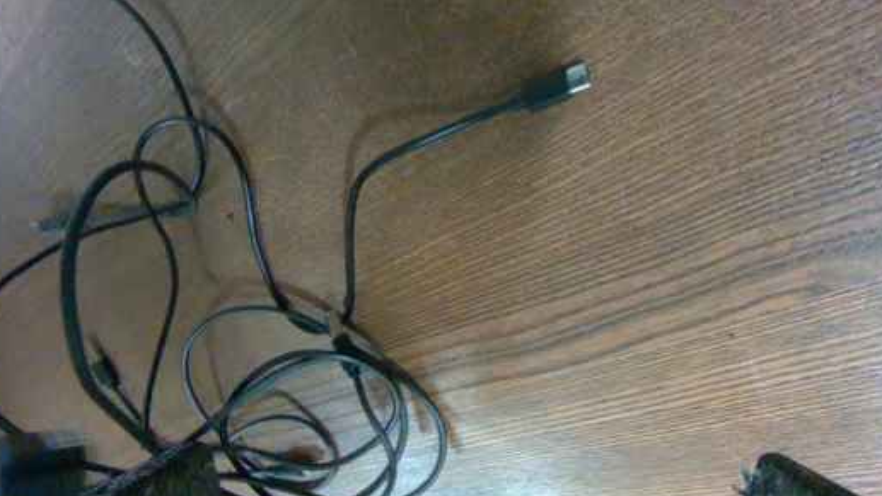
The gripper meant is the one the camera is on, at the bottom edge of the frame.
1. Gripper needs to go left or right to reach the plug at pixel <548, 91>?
Right
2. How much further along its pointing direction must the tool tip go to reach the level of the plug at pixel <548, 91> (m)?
About 0.129 meters
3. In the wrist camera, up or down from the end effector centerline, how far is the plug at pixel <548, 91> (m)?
Up by 0.050 meters
